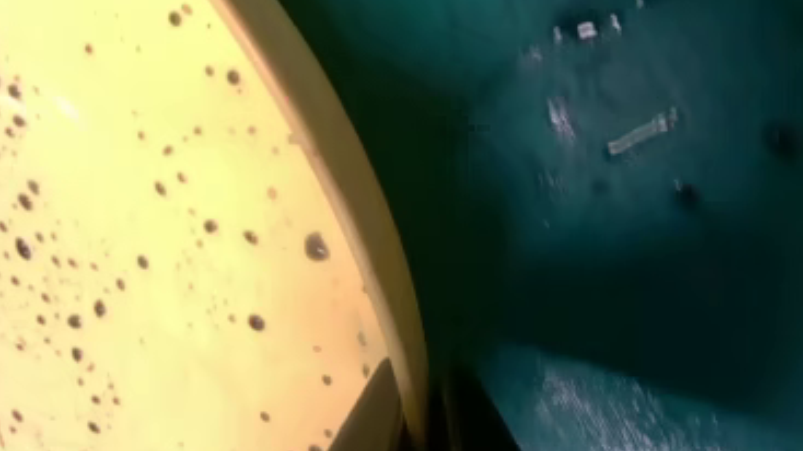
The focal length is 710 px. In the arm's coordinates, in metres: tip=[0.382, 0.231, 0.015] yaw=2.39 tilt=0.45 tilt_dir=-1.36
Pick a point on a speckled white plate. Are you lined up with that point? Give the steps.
Speckled white plate: at (71, 294)
Where the gripper would land: (461, 346)
Error right in the image ≈ -0.069 m
Error up in the image ≈ 0.002 m
Image right, in the arm's axes = (cos(yaw), sin(yaw)) = (cos(2.39), sin(2.39)) = (-0.731, 0.683)
Image up, in the arm's axes = (-sin(yaw), cos(yaw)) = (-0.683, -0.731)
Move = error right * image right + error up * image up = -0.069 * (-0.731, 0.683) + 0.002 * (-0.683, -0.731) = (0.049, -0.049) m
Goal = tip + move = (0.382, 0.231) + (0.049, -0.049) = (0.431, 0.182) m
Length of the move = sqrt(0.049^2 + (-0.049)^2) = 0.069 m
Lined up (within 0.02 m)? 0.069 >= 0.02, so no
